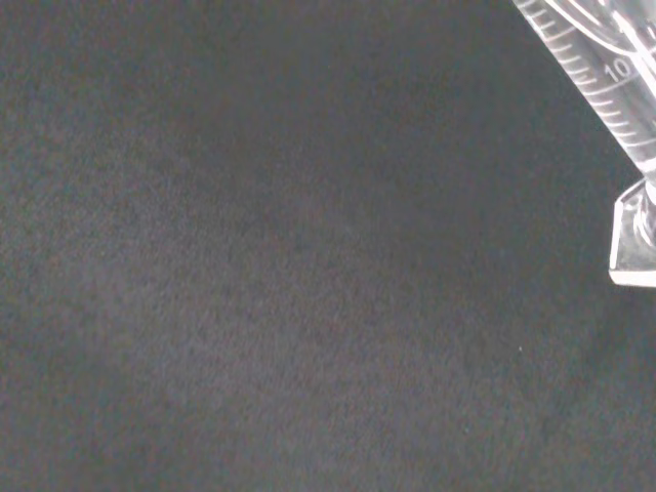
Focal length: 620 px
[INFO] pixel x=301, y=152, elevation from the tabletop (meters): 0.000
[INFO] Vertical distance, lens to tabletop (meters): 0.264
